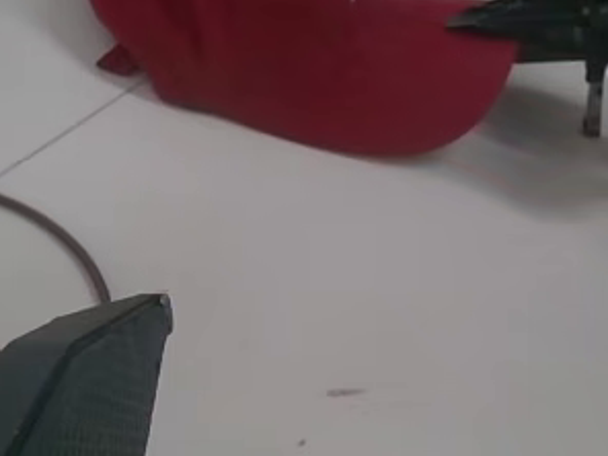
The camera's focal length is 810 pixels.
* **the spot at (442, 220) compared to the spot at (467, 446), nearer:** The spot at (467, 446)
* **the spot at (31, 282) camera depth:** 282 mm
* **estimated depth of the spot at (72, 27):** 420 mm
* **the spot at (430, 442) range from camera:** 258 mm
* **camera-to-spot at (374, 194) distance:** 360 mm
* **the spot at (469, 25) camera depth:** 405 mm
